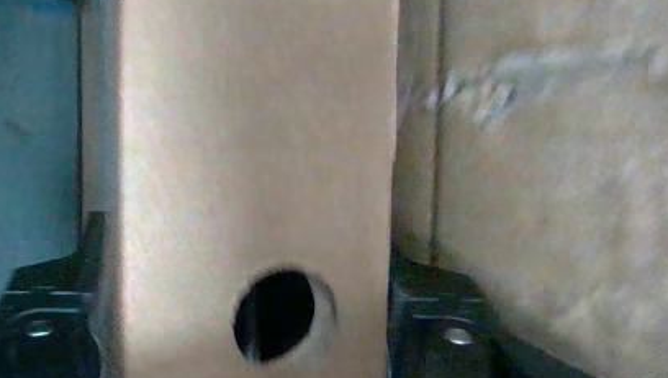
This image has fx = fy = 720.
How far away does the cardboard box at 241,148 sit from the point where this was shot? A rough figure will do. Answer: 5 inches
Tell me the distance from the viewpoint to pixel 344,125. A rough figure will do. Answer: 5 inches
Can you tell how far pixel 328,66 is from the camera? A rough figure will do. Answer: 5 inches
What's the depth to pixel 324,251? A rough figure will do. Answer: 5 inches
